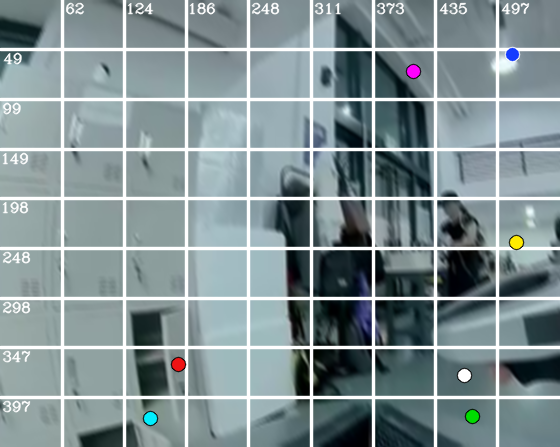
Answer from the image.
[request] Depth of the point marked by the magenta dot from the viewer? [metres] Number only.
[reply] 5.04
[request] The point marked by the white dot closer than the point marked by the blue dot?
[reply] yep
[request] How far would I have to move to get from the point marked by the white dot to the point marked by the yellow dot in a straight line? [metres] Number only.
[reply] 5.35
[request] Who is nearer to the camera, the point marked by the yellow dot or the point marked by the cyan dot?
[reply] point marked by the cyan dot
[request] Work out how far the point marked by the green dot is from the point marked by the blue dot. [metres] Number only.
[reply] 7.00
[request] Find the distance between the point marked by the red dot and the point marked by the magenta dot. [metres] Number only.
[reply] 6.20
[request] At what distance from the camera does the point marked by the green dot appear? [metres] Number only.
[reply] 1.02
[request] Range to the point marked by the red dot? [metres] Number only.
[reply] 1.12
